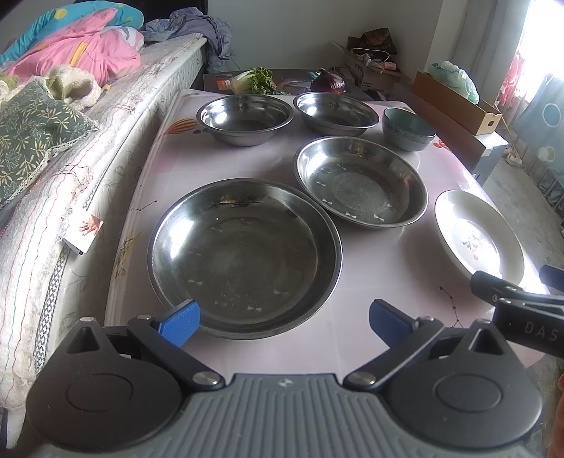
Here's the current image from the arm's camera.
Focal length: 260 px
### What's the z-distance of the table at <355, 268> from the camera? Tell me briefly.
The distance between the lens and the table at <355, 268> is 29.4 centimetres.

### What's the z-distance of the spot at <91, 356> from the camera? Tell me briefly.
The distance between the lens and the spot at <91, 356> is 5.8 centimetres.

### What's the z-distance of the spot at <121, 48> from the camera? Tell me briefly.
The distance between the lens and the spot at <121, 48> is 57.9 centimetres.

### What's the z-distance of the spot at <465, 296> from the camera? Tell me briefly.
The distance between the lens and the spot at <465, 296> is 27.7 centimetres.

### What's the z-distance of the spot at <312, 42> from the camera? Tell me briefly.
The distance between the lens and the spot at <312, 42> is 151.2 centimetres.

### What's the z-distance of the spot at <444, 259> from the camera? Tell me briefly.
The distance between the lens and the spot at <444, 259> is 31.0 centimetres.

